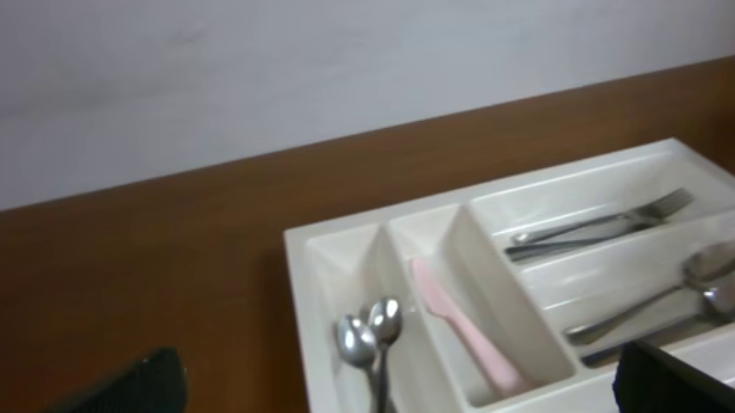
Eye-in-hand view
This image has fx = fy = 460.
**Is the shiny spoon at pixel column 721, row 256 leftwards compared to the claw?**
no

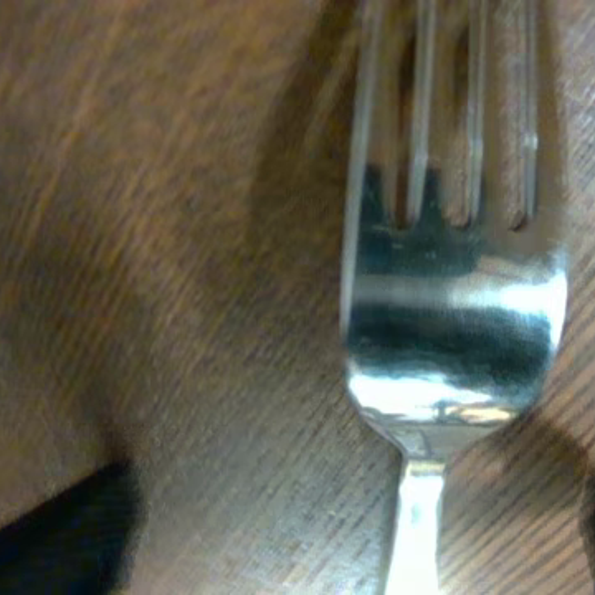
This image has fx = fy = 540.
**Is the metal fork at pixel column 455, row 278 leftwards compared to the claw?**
no

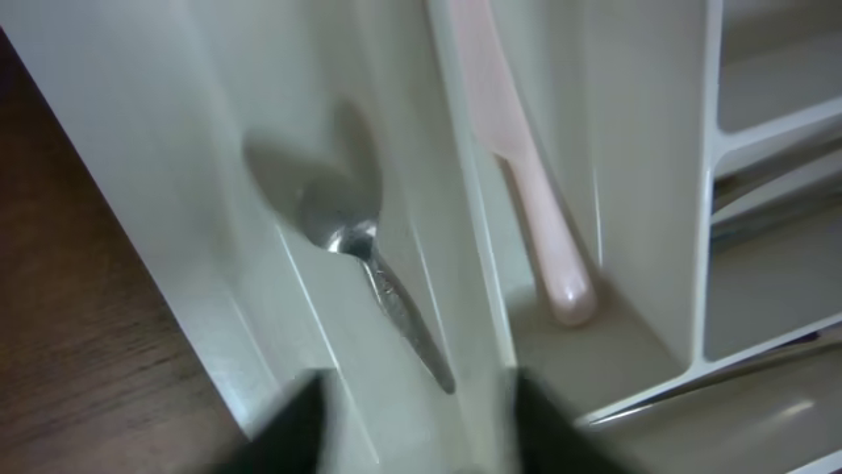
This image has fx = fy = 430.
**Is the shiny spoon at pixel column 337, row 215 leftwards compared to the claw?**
yes

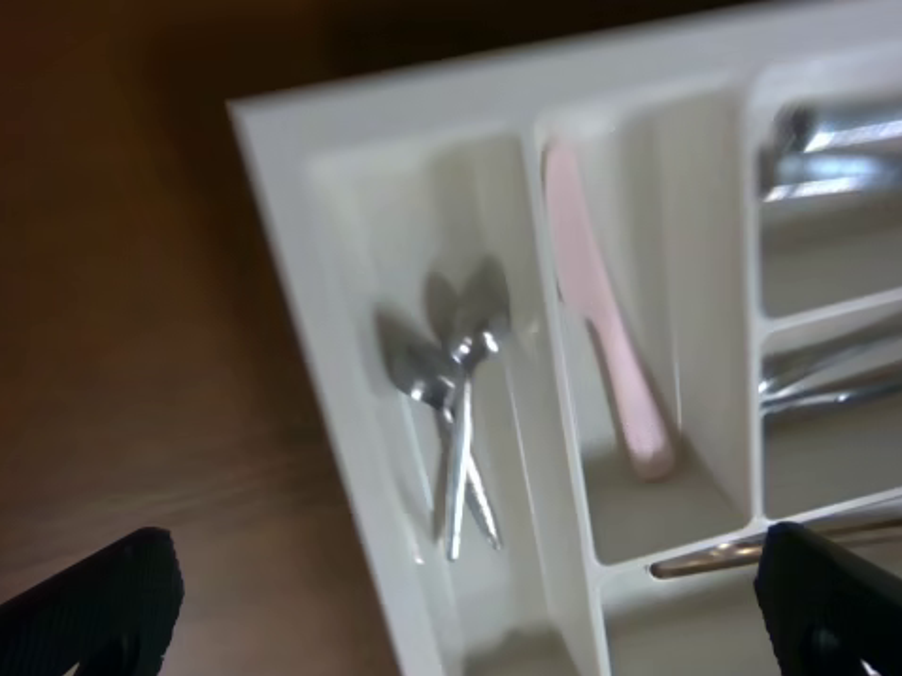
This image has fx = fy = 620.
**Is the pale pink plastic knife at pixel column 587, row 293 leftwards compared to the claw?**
no

